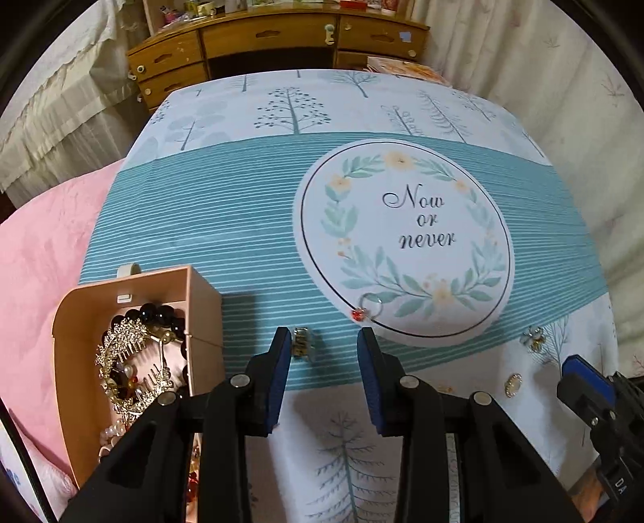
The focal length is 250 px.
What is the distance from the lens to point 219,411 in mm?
65

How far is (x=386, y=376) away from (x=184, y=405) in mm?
75

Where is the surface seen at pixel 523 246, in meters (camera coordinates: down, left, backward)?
(-0.027, -0.205, -0.186)

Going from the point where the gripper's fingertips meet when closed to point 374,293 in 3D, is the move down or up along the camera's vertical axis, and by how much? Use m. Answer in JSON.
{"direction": "up", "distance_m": 0.021}

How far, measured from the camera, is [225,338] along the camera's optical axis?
148 mm

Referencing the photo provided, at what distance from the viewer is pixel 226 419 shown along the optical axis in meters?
0.062

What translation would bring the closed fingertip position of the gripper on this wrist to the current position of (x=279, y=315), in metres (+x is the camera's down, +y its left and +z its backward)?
(-0.008, 0.026, -0.025)

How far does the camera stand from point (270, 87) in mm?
273

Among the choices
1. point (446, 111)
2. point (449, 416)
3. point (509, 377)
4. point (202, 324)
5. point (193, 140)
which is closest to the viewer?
point (449, 416)

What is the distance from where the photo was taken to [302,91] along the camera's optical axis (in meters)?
0.267

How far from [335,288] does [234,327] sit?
0.071 metres

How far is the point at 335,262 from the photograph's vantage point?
0.171 m

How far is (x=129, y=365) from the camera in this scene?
12.7 cm

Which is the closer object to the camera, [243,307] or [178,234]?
[243,307]

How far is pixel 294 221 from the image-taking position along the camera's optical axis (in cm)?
18.3

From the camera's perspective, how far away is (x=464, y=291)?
166 mm

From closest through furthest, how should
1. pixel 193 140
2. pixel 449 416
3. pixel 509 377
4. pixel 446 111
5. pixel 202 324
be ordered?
pixel 449 416 → pixel 202 324 → pixel 509 377 → pixel 193 140 → pixel 446 111

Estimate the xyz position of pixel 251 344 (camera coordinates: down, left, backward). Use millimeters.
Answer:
(45, 43, -147)

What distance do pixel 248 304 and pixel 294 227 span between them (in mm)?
66

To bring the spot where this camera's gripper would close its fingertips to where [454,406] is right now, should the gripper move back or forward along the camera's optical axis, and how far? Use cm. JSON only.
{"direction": "back", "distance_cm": 6.7}

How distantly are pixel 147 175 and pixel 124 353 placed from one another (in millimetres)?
187

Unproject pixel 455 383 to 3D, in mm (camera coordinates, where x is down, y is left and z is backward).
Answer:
(76, -93, -139)

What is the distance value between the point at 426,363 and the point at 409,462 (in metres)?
0.112

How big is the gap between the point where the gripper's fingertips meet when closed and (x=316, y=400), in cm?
4.3

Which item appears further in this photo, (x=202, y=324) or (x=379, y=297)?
(x=379, y=297)

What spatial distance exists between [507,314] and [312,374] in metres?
0.162

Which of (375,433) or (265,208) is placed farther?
(265,208)
